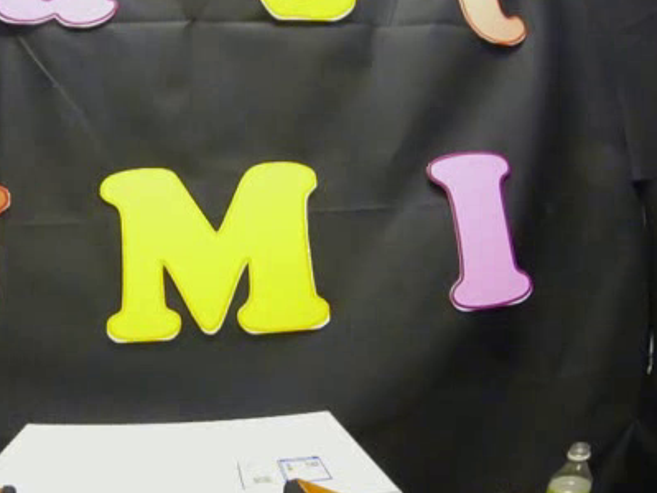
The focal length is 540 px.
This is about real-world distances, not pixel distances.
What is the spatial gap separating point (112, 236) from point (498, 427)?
728mm

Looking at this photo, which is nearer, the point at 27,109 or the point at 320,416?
the point at 320,416

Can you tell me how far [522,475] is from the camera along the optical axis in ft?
2.805

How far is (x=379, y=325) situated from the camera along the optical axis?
30.97 inches

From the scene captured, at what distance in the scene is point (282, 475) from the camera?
438mm

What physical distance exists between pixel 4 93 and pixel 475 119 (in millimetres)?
780

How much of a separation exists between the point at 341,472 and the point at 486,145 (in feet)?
2.169

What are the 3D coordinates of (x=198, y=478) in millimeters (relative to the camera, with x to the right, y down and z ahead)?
(-105, 239, 423)

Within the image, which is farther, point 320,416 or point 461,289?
point 461,289

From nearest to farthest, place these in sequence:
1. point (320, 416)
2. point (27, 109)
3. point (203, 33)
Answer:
point (320, 416), point (27, 109), point (203, 33)

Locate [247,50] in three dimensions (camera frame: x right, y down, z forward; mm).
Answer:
(-112, -361, 796)

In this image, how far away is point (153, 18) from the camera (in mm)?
752

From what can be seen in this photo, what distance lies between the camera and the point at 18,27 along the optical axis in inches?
26.44

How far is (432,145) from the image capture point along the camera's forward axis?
0.864m

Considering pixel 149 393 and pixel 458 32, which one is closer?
pixel 149 393

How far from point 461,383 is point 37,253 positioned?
0.701 meters

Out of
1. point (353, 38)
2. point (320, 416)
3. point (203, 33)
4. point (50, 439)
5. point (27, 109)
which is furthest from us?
point (353, 38)

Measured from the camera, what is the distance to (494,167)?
33.87 inches

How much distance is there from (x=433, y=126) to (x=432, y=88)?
79 millimetres

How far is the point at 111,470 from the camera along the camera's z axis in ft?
1.395

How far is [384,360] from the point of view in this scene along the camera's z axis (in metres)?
0.780

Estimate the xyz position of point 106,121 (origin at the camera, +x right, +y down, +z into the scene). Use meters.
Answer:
(-0.320, -0.218, 0.712)

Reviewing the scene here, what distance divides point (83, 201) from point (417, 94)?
0.583m
